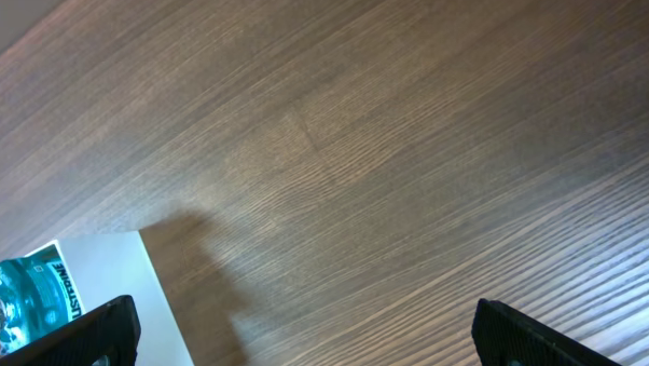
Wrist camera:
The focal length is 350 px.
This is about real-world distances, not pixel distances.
The segment joining pixel 33,292 and pixel 392,83 has a length of 35.8cm.
The estimated depth of pixel 49,275 from the camera is 27.5cm.
The z-distance from the camera to pixel 392,83 is 35.3cm.
